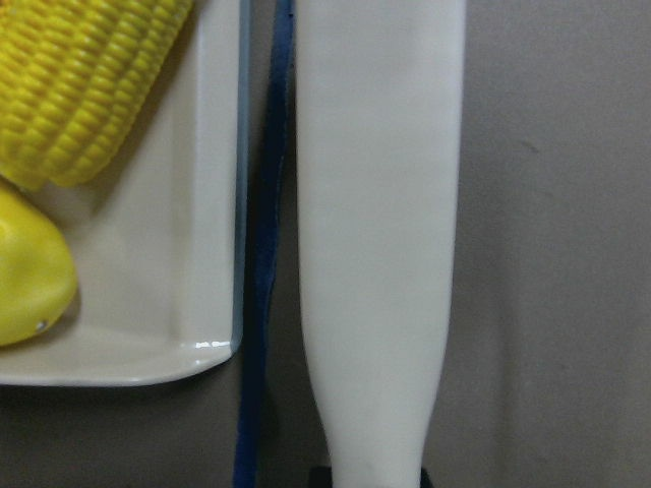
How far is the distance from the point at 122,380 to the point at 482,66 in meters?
0.188

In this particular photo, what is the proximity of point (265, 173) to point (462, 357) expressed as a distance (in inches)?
4.43

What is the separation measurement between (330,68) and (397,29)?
0.018 meters

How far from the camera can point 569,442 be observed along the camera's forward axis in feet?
0.643

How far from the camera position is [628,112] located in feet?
0.629

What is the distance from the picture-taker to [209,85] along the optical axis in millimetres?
190

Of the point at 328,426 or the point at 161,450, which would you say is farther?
the point at 161,450

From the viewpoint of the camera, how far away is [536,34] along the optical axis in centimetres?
19.2

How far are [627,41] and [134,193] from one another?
0.697ft

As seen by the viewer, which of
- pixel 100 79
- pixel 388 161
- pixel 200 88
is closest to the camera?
pixel 388 161

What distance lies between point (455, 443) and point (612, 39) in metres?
0.179

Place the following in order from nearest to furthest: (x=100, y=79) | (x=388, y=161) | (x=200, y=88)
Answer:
(x=388, y=161)
(x=100, y=79)
(x=200, y=88)

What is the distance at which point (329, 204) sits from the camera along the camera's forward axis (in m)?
0.117

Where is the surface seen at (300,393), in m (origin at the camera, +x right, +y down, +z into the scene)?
(-0.011, 0.064, 0.200)

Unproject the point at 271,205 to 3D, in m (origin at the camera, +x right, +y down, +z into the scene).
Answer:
(-0.023, -0.015, 0.197)

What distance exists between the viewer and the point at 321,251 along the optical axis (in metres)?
0.119

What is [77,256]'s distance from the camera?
0.653ft

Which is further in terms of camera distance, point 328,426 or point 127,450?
point 127,450

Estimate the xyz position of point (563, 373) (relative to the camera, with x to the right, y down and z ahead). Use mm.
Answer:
(98, 55, 196)

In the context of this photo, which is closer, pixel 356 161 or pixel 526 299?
pixel 356 161

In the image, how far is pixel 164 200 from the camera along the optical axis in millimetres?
198

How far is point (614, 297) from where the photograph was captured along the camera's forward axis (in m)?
0.194

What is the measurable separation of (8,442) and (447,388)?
0.629ft
